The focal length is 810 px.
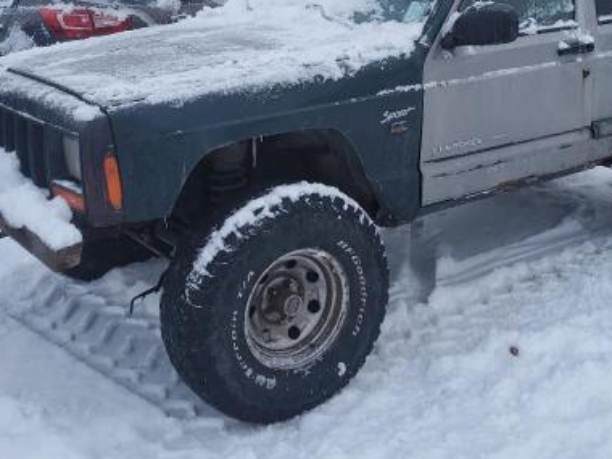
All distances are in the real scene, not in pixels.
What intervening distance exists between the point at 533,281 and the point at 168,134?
2.32 meters

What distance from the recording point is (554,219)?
512 centimetres

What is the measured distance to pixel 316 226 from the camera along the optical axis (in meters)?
3.07

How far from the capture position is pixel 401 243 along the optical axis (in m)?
4.84

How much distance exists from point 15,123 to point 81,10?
288 centimetres

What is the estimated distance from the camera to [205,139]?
2.87m

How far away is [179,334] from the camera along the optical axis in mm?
2960

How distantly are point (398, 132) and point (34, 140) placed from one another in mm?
1437

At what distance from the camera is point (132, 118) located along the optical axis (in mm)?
2741

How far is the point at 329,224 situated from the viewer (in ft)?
10.2

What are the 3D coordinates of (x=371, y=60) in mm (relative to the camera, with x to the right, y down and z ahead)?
(263, -683, 3211)

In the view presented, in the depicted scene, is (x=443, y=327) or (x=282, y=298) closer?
(x=282, y=298)

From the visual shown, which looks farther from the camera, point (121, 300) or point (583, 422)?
point (121, 300)

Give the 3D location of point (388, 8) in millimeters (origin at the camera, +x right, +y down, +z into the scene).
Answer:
(375, -1002, 3589)

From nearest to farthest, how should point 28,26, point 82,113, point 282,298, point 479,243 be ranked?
point 82,113 < point 282,298 < point 479,243 < point 28,26

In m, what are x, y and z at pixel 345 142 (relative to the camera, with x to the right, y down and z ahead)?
(0.16, -0.35, 3.26)

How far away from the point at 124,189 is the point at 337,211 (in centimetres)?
82

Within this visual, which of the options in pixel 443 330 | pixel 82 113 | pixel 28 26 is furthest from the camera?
pixel 28 26

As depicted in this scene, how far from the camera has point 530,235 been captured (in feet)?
16.0

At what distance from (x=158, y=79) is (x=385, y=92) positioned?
91 centimetres

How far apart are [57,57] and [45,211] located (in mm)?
1013

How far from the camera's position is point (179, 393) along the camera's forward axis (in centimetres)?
342

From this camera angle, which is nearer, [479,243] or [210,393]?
[210,393]
